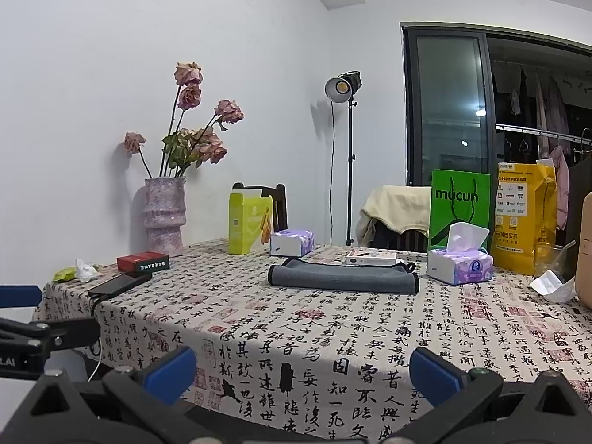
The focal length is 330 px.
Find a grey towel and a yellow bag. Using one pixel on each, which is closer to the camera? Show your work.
Grey towel: pixel (397, 279), depth ≈ 61.6 cm
Yellow bag: pixel (525, 203), depth ≈ 75.0 cm
Compare the depths: 61.6 < 75.0
Answer: grey towel
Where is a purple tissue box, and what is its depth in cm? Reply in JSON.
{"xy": [463, 267], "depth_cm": 66.6}
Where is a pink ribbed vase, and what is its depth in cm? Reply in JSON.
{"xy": [164, 213], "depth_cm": 89.4}
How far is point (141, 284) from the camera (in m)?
0.652
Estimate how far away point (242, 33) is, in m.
1.260
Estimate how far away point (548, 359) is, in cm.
32.9
